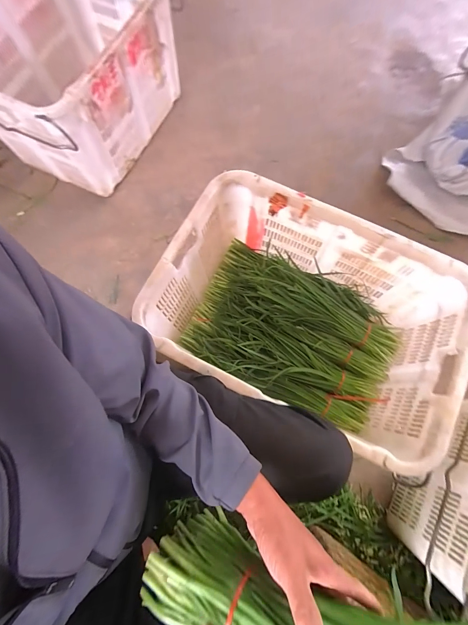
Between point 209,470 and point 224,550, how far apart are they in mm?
114

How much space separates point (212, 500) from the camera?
0.334 meters

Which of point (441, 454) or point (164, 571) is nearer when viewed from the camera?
point (164, 571)

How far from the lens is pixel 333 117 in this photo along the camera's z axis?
1.286 meters

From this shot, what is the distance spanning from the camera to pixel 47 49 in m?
0.963

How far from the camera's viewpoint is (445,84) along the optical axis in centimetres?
128.2

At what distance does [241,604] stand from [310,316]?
617 mm

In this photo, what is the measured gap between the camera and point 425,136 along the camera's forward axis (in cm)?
112.1

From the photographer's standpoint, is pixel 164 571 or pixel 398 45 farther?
pixel 398 45

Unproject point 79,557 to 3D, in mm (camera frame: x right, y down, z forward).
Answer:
(-139, 223, 235)

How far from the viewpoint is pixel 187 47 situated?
1.256 meters

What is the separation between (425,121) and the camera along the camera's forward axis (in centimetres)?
124.6

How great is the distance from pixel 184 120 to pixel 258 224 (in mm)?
758

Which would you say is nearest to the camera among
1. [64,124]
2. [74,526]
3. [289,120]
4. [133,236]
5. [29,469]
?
[29,469]

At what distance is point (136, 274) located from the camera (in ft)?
3.242

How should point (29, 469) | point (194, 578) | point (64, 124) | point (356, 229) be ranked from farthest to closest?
point (64, 124) > point (356, 229) > point (194, 578) > point (29, 469)

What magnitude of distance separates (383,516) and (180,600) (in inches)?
28.63

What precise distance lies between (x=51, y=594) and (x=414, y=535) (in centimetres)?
76.5

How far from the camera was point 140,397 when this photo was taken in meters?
0.358

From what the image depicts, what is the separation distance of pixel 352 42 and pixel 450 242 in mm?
1148

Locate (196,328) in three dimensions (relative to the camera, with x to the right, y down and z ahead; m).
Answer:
(-0.113, 0.055, 0.836)

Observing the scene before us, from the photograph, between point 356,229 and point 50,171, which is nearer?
point 356,229

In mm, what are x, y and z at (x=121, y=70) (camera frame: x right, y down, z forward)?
(-330, -706, 870)
